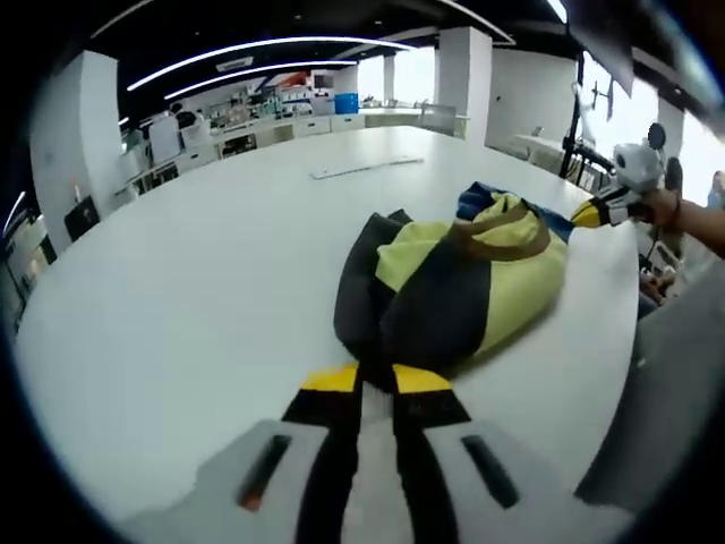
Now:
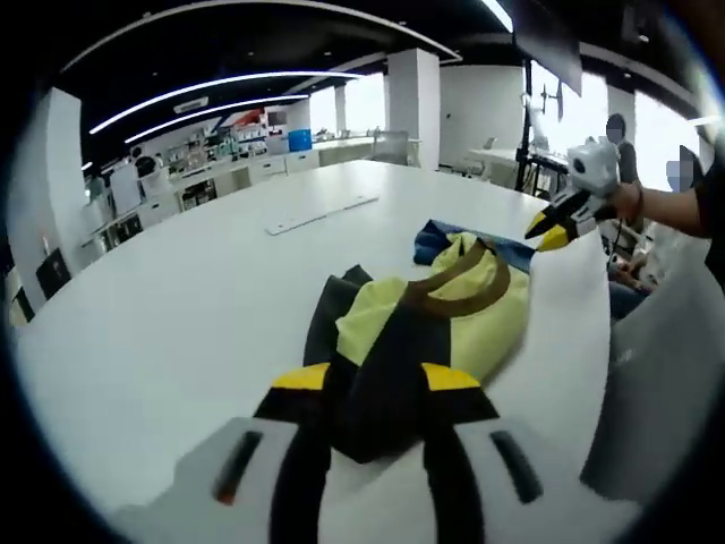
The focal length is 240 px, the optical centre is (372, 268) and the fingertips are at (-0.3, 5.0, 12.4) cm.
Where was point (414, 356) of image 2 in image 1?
[452, 292]
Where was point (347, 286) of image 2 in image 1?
[390, 223]
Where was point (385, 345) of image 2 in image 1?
[425, 276]
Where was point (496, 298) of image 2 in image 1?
[536, 252]
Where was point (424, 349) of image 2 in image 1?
[463, 287]
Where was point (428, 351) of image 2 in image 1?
[467, 290]
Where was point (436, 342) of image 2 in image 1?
[475, 282]
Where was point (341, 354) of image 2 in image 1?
[379, 278]
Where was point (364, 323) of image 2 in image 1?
[405, 253]
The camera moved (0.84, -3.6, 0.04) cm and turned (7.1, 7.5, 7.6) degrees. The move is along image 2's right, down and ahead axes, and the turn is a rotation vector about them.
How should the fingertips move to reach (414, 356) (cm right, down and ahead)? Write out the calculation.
In image 1: (452, 292)
Lens distortion: too large to triangulate
Depth ~ 17.3 cm
Right of the camera ~ 3.2 cm
Down from the camera ~ 6.7 cm
Offset = (right, down, depth) - fingertips = (3.2, 6.7, 17.3) - (-0.3, 5.0, 12.4) = (3.5, 1.7, 4.9) cm
Would the fingertips close on that exact spot? no
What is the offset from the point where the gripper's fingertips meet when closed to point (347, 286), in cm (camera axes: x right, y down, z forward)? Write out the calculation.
In image 1: (390, 223)
Lens distortion: small
Corrected for the turn = (390, 223) rotated by (-7.1, -7.5, -7.6) degrees = (354, 253)
Parallax in y = 253 - 286 = -33 px
Pixels from centre = 253 - 268 = -15 px
Depth = (focal length * move down - pixels from centre * move ahead) / parallax = (240 * (-3.6) - (-15) * 0.04) / (-33) = (-864 - (-0.6)) / (-33) = -863.4 / (-33) = 26.2 cm
Right of the camera = (x - centre x) * depth / focal length = (347 - 372) * 26.2 / 240 = -2.7 cm
Down from the camera = (y - centre y) * depth / focal length = (286 - 268) * 26.2 / 240 = 2.0 cm
Offset = (right, down, depth) - fingertips = (-2.7, 2.0, 26.2) - (-0.3, 5.0, 12.4) = (-2.4, -3.0, 13.8) cm
Would the fingertips close on that exact spot? no
